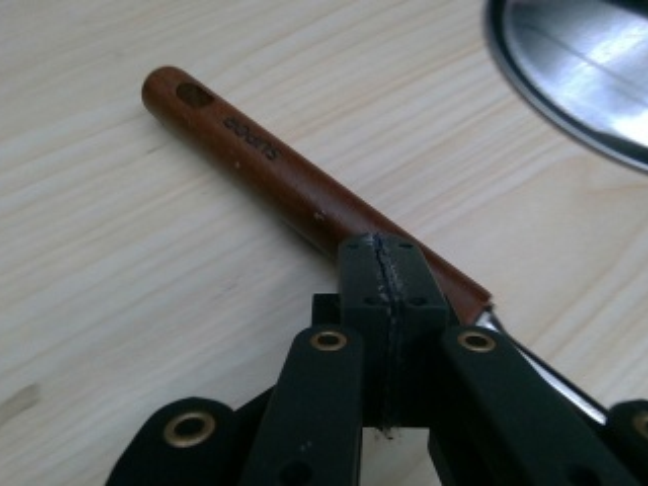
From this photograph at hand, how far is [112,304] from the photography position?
0.409 ft

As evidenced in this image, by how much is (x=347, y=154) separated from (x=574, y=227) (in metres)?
0.075

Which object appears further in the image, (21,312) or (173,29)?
(173,29)

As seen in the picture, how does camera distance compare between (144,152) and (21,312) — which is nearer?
(21,312)

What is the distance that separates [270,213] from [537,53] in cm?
11.8

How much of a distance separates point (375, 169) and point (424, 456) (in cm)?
8.6

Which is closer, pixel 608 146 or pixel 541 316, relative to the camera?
pixel 541 316

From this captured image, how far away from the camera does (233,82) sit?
164 millimetres

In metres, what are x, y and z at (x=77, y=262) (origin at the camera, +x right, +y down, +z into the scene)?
(-0.073, 0.006, 0.131)

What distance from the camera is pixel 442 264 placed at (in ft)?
0.322

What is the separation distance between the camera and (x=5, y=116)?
16.0 centimetres

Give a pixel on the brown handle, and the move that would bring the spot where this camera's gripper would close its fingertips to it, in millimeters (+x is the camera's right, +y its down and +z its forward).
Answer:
[294,183], offset (-20, -22, -7)

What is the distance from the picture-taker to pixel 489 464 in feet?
0.179

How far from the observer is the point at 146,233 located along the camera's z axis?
13.5 centimetres

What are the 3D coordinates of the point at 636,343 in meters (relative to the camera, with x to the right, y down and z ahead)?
(0.084, 0.027, 0.114)

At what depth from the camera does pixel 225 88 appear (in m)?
0.163

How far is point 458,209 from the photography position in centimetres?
13.6

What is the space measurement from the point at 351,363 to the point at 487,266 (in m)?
0.076
